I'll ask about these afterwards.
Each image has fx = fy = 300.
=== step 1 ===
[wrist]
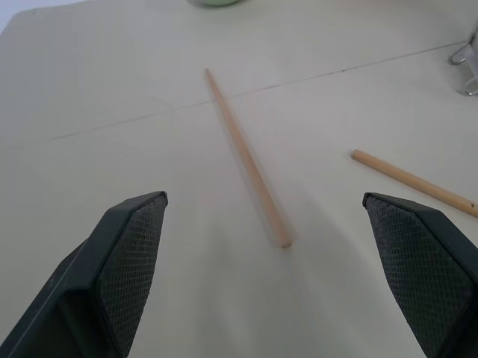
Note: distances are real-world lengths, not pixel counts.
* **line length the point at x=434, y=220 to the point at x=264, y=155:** 7 inches
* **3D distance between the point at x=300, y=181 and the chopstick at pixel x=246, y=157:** 2 inches
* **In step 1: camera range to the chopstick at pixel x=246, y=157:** 9 inches
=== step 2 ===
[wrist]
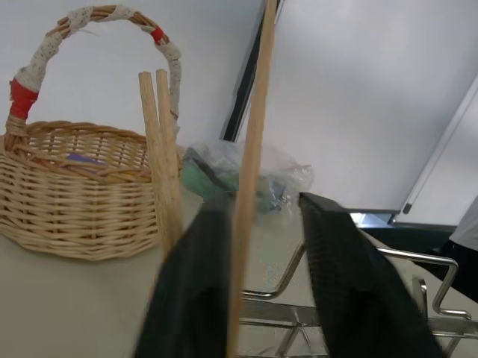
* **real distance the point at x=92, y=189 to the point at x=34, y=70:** 5 inches
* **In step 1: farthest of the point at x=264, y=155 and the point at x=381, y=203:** the point at x=264, y=155
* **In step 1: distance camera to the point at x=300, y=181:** 8 inches
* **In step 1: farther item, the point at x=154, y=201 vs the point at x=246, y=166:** the point at x=246, y=166
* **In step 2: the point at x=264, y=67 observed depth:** 4 inches
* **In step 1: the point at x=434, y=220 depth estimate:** 3 inches
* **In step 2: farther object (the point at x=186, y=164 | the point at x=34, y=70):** the point at x=186, y=164
